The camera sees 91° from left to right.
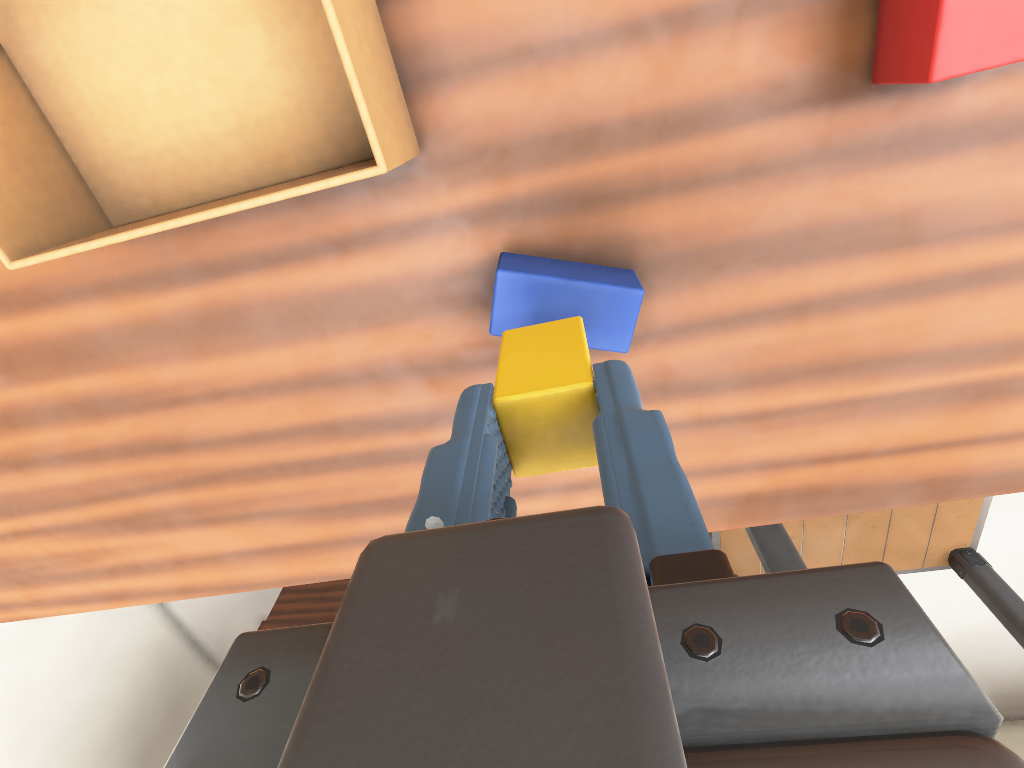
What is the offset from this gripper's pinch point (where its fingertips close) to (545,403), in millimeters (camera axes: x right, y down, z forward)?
(-2, -3, -14)

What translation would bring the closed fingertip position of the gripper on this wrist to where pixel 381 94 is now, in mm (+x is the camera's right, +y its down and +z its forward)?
(-56, -106, 12)

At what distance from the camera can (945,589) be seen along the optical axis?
1405mm

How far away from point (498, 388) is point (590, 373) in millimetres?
27

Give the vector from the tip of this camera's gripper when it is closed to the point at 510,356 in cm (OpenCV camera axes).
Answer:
(-1.3, -1.7, 0.9)

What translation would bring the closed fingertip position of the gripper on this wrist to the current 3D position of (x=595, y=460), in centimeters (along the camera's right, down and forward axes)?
(1.3, 1.5, -0.4)

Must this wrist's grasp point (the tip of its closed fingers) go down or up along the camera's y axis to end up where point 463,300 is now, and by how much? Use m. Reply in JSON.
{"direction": "up", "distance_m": 0.048}

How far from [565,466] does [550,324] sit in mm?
54

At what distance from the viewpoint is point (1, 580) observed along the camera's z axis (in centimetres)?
36.5

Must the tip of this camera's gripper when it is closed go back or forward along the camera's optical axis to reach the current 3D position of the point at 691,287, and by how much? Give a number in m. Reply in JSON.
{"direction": "forward", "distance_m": 0.075}

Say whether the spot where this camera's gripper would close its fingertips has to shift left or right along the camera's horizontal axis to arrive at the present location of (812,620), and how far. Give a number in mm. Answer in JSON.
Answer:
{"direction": "right", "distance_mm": 24}

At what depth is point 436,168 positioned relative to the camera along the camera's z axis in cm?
21.2

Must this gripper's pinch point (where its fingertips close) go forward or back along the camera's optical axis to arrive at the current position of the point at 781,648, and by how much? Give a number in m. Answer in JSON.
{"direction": "back", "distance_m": 0.099}

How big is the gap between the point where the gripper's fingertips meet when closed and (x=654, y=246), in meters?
0.109

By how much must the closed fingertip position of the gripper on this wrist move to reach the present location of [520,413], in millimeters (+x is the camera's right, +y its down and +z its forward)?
(-10, 0, -12)

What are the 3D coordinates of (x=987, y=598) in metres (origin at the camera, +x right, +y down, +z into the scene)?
(0.990, 0.446, 1.045)

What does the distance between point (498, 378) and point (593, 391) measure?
0.031m

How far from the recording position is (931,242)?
0.715ft

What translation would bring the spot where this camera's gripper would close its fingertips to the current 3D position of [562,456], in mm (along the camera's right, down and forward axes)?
(3, 14, -5)

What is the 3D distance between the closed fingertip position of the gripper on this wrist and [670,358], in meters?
0.117
